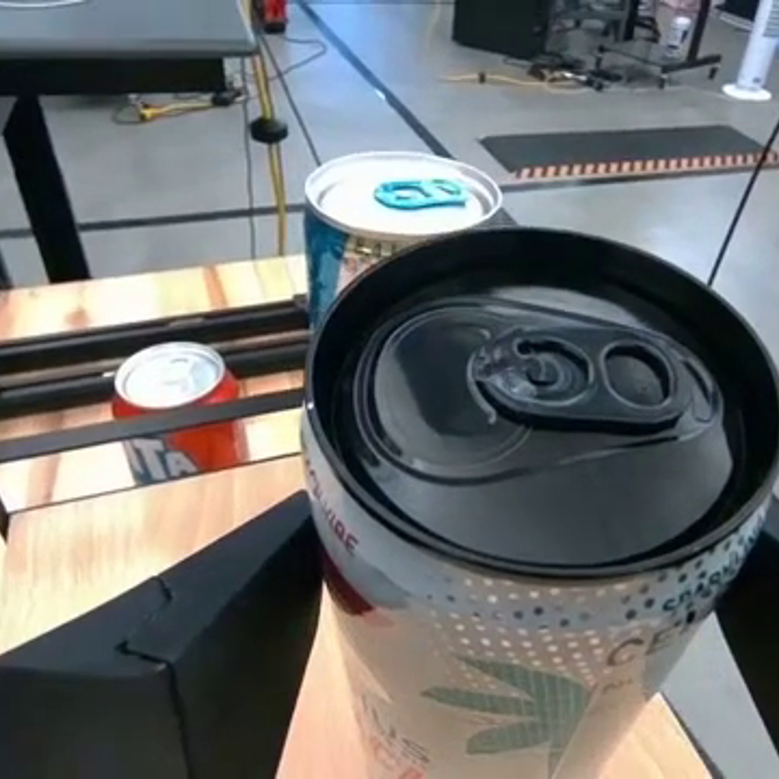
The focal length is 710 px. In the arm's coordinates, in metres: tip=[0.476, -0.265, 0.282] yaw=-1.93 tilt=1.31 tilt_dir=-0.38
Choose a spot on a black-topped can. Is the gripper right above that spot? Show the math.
Black-topped can: pixel (544, 425)
Going straight down, the gripper lands at: (524, 515)
Offset right in the picture ≈ -0.001 m
Offset up in the picture ≈ -0.011 m, ignoring height (the point only appears above the landing spot because of the viewpoint)
Picture right, in the arm's axes = (cos(yaw), sin(yaw)) = (cos(-1.93), sin(-1.93)) = (-0.352, -0.936)
Picture up, in the arm's axes = (-sin(yaw), cos(yaw)) = (0.936, -0.352)
Move = offset right × picture right + offset up × picture up = -0.001 × (-0.352, -0.936) + (-0.011) × (0.936, -0.352) = (-0.010, 0.005) m
New position = tip + move = (0.476, -0.265) + (-0.010, 0.005) = (0.466, -0.260) m
Length of the move = √((-0.010)² + 0.005²) = 0.011 m
Lined up (within 0.02 m)? 0.011 < 0.02, so yes
